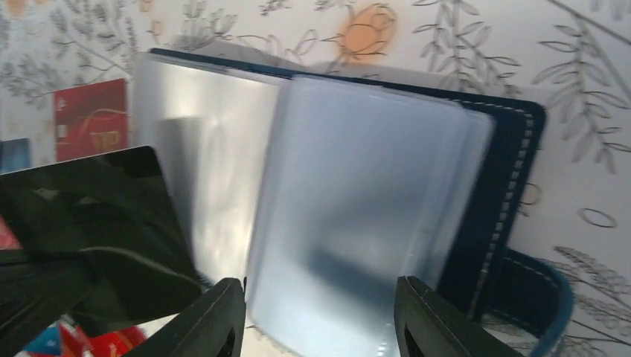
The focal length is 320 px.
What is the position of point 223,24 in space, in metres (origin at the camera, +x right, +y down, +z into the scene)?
(-0.042, -0.070, 0.143)

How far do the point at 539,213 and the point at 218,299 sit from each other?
91mm

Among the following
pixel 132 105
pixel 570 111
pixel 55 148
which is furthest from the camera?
pixel 55 148

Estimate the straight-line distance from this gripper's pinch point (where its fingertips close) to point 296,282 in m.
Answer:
0.022

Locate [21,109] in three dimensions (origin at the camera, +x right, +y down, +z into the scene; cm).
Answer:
(-22.7, -5.5, 24.4)

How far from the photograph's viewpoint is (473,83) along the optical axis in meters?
0.096

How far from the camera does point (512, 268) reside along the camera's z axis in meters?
0.094

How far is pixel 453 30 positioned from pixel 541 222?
0.207ft

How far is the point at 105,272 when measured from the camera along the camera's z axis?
0.440 ft

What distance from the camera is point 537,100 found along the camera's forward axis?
8.9cm

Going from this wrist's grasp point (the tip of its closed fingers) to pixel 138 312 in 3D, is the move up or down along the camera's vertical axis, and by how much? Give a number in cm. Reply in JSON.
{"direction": "down", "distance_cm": 2.7}

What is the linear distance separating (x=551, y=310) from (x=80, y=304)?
0.575 ft

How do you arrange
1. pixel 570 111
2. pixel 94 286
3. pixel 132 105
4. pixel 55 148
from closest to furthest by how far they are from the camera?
1. pixel 570 111
2. pixel 94 286
3. pixel 132 105
4. pixel 55 148

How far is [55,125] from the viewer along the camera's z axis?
0.220m

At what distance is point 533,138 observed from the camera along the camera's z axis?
88 mm

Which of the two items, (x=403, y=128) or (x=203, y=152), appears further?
(x=203, y=152)

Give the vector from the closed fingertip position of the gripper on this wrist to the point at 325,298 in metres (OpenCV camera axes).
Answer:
(0.001, 0.007, 0.015)

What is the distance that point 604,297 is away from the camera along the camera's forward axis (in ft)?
0.276

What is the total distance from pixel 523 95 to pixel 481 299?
0.061 meters

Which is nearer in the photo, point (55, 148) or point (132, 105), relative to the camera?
point (132, 105)

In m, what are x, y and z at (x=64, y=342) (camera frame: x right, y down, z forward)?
(-0.182, 0.116, 0.228)

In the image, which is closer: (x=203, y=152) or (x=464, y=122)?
(x=464, y=122)

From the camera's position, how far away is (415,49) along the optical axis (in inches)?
4.09

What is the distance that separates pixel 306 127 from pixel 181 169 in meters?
0.078

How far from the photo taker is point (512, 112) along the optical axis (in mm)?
89

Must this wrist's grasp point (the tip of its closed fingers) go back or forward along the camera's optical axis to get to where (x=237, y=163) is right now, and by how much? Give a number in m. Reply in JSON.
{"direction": "forward", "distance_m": 0.038}

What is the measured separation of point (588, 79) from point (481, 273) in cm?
6.0
